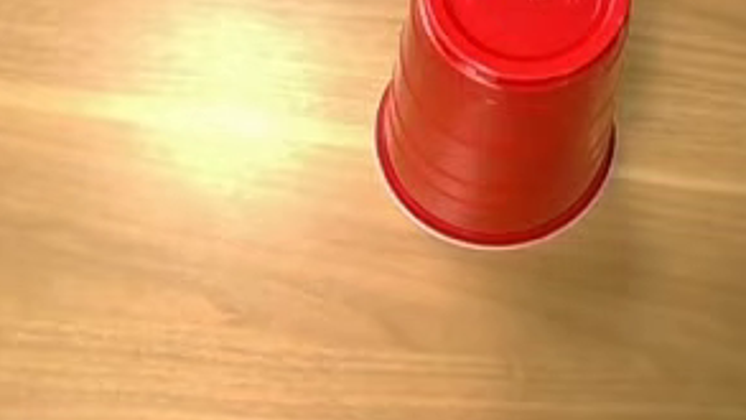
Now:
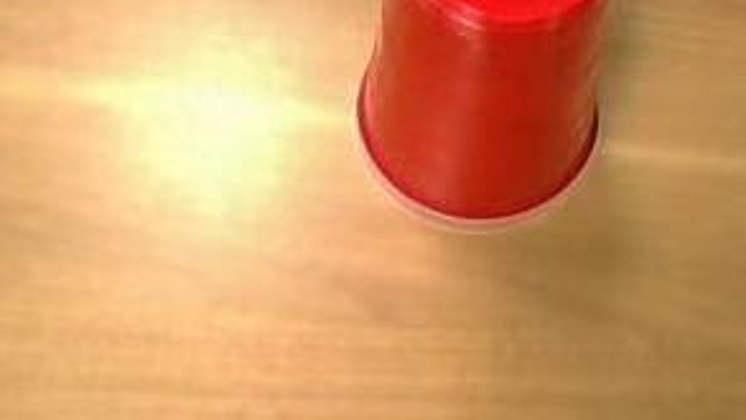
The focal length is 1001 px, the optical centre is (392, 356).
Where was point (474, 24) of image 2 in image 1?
[490, 80]
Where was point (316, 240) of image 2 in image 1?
[335, 261]
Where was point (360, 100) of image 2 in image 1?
[378, 128]
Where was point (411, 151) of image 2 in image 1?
[427, 181]
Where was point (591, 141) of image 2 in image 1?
[606, 167]
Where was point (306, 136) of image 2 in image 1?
[326, 157]
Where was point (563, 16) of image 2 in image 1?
[577, 73]
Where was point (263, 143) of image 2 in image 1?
[283, 164]
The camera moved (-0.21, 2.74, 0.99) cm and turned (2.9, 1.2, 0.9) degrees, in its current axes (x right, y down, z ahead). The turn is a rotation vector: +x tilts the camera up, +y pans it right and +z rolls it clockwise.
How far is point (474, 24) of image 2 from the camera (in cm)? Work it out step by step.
Match in image 1: (490, 80)
Lens distortion: small
Without the rotation = (490, 80) rotated by (-2.9, -1.2, -0.9) degrees = (464, 133)
Parallax in y = 133 − 24 = 109 px
Pixels from centre = 133 − 356 = -223 px
Depth = (focal length × move down − pixels from centre × move ahead) ÷ parallax = (1001 × 2.74 − (-223) × 0.99) ÷ 109 = (2742.74 − (-220.77)) ÷ 109 = 2963.51 ÷ 109 = 27.2 cm
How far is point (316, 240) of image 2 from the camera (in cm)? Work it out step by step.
Match in image 1: (335, 261)
Lens distortion: small
Without the rotation = (335, 261) rotated by (-2.9, -1.2, -0.9) degrees = (313, 313)
Parallax in y = 313 − 240 = 73 px
Pixels from centre = 313 − 356 = -43 px
Depth = (focal length × move down − pixels from centre × move ahead) ÷ parallax = (1001 × 2.74 − (-43) × 0.99) ÷ 73 = (2742.74 − (-42.57)) ÷ 73 = 2785.31 ÷ 73 = 38.2 cm
